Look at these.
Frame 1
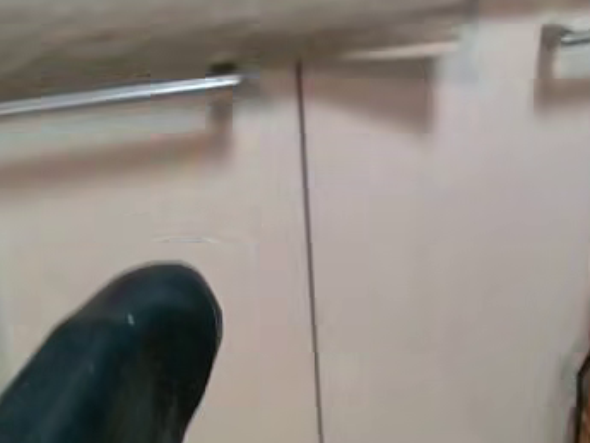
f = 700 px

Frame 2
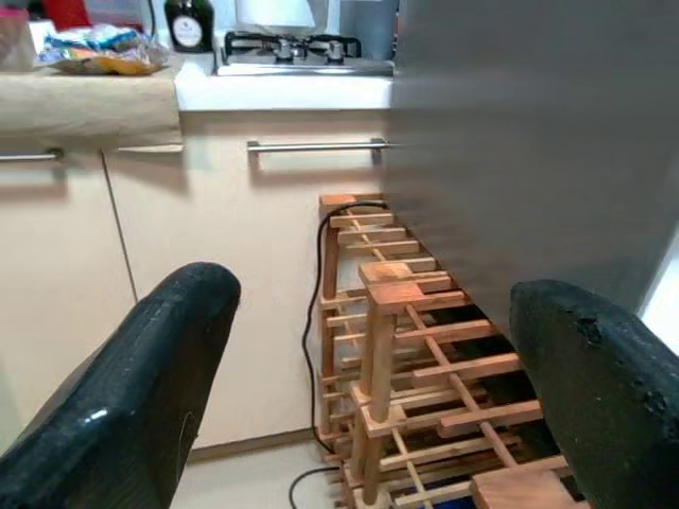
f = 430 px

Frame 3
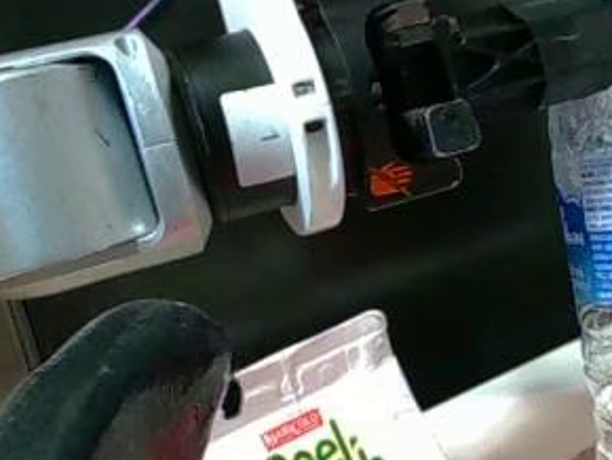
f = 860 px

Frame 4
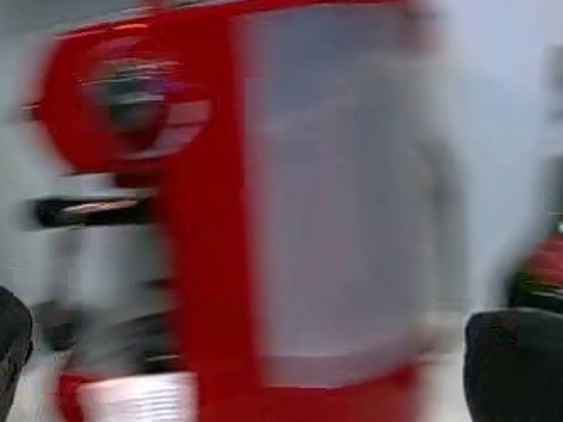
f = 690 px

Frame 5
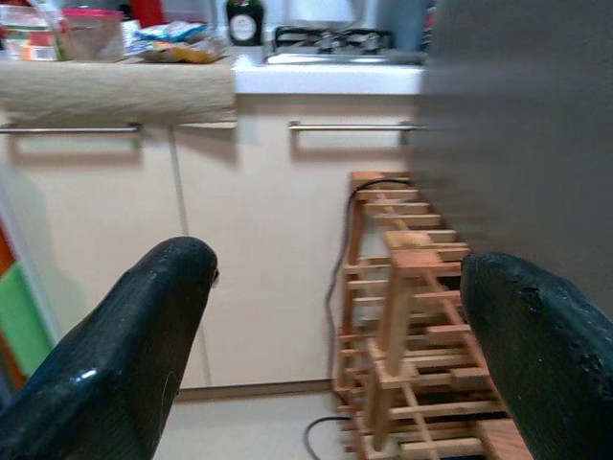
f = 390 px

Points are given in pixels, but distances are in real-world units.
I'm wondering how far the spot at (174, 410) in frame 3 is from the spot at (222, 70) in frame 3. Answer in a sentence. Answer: A string stretched from the spot at (222, 70) in frame 3 to the spot at (174, 410) in frame 3 would measure 14.0 cm.
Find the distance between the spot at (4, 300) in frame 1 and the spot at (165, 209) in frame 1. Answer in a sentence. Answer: The distance separating the spot at (4, 300) in frame 1 and the spot at (165, 209) in frame 1 is roughly 13.1 cm.
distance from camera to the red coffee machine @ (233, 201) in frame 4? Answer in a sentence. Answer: The red coffee machine @ (233, 201) in frame 4 sits 40.7 cm from the camera.
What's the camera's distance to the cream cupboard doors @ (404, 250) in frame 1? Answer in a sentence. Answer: The distance from the camera to the cream cupboard doors @ (404, 250) in frame 1 is 59.6 cm.
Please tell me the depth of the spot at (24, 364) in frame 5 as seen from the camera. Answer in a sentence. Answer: The picture puts the spot at (24, 364) in frame 5 at a depth of 73.9 cm.
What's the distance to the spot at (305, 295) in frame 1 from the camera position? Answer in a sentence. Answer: The distance from the camera to the spot at (305, 295) in frame 1 comes out to 59.8 cm.
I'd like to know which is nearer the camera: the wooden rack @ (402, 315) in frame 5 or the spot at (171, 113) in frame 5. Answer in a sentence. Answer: Of the two, the wooden rack @ (402, 315) in frame 5 and the spot at (171, 113) in frame 5, the one nearest the camera is the wooden rack @ (402, 315) in frame 5.
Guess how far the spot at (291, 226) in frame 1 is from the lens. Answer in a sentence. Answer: Measured from the camera, the spot at (291, 226) in frame 1 is 55.5 cm away.
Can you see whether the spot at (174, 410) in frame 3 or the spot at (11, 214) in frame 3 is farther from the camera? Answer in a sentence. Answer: Of the spot at (174, 410) in frame 3 and the spot at (11, 214) in frame 3, the more remote from the camera is the spot at (11, 214) in frame 3.
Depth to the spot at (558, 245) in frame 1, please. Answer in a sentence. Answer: The spot at (558, 245) in frame 1 sits 63.7 cm from the camera.
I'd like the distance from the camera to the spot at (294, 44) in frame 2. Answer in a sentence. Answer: Along the camera's viewing axis, the spot at (294, 44) in frame 2 is 71.2 cm out.
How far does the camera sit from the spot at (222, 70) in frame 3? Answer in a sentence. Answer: The camera sees the spot at (222, 70) in frame 3 at a depth of 21.5 cm.
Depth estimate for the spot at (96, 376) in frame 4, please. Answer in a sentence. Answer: The range from the camera to the spot at (96, 376) in frame 4 is 46.9 cm.
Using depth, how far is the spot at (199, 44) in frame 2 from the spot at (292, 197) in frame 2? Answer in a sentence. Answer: The 3D distance between the spot at (199, 44) in frame 2 and the spot at (292, 197) in frame 2 comes to 48.5 cm.
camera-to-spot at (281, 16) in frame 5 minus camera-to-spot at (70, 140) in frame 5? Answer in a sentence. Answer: How much farther the spot at (281, 16) in frame 5 is than the spot at (70, 140) in frame 5 from the camera: 36.9 cm.
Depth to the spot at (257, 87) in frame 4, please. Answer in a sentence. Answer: The spot at (257, 87) in frame 4 lies at roughly 39.7 cm from the camera.
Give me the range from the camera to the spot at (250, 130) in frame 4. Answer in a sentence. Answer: The z-distance from the camera to the spot at (250, 130) in frame 4 is 40.0 cm.
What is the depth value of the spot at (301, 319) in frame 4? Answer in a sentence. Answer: The distance between the lens and the spot at (301, 319) in frame 4 is 40.6 cm.
